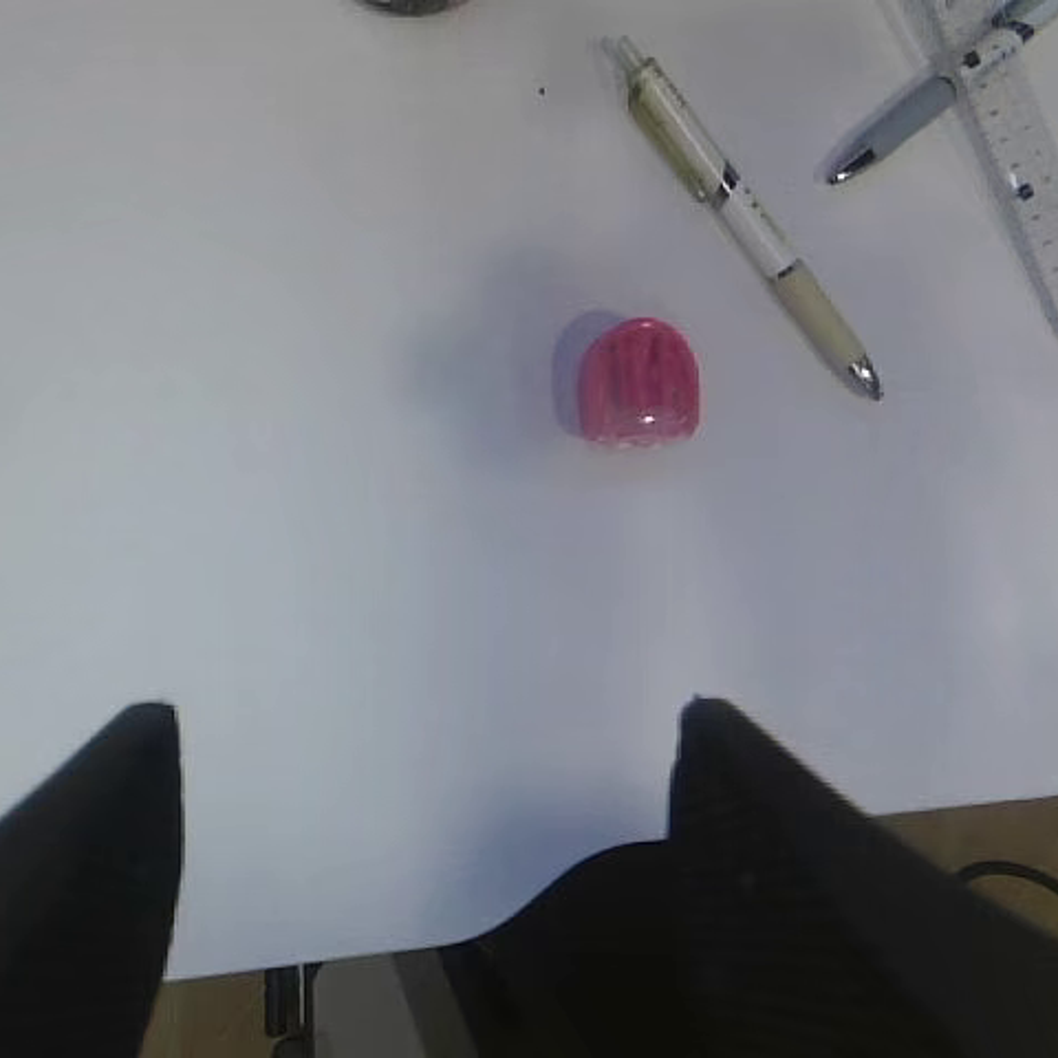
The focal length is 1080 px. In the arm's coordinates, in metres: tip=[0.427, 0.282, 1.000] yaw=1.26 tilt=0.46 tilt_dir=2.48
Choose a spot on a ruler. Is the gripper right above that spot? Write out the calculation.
Ruler: pixel (1017, 153)
Spot straight below the gripper: (298, 637)
Error right in the image ≈ 0.251 m
Error up in the image ≈ 0.170 m
Image right, in the arm's axes = (cos(yaw), sin(yaw)) = (cos(1.26), sin(1.26)) = (0.306, 0.952)
Image up, in the arm's axes = (-sin(yaw), cos(yaw)) = (-0.952, 0.306)
Move = error right × image right + error up × image up = 0.251 × (0.306, 0.952) + 0.170 × (-0.952, 0.306) = (-0.085, 0.291) m
Target = tip + move = (0.427, 0.282) + (-0.085, 0.291) = (0.342, 0.573) m
Length of the move = √((-0.085)² + 0.291²) = 0.303 m
Lined up (within 0.02 m)? 0.303 ≥ 0.02, so no
